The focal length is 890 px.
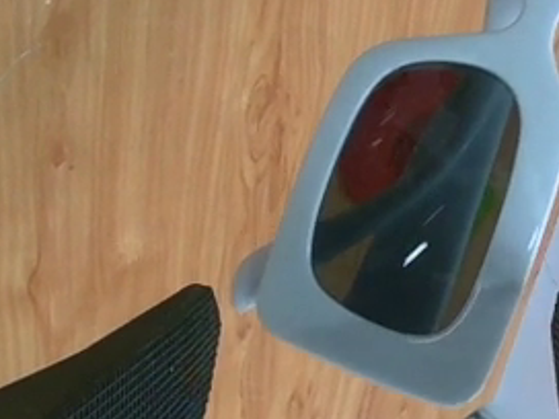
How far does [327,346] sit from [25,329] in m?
0.264

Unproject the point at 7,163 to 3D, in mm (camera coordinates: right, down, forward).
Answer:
(-97, -17, 340)

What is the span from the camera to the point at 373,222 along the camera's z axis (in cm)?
15.6

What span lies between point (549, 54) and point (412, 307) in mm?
52

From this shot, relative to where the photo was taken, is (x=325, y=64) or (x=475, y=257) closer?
(x=475, y=257)

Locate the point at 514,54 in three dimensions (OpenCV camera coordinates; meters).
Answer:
(0.043, -0.028, 0.155)

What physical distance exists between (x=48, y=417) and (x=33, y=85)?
255 millimetres

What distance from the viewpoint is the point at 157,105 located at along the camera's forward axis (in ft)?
1.219

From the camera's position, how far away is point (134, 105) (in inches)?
14.34

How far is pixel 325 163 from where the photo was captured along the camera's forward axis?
0.159 metres

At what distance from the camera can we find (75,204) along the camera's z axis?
0.372m

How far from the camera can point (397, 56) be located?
0.161 metres

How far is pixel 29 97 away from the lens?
33.1 centimetres

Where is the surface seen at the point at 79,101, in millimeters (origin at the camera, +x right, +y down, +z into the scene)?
(-73, -41, 345)

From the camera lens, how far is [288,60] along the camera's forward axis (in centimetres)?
40.8

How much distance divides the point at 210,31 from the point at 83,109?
61mm

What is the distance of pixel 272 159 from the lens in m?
0.437

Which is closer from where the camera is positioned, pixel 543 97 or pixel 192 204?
pixel 543 97

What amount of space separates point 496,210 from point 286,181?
305 mm

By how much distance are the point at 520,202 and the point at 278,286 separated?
0.045 metres
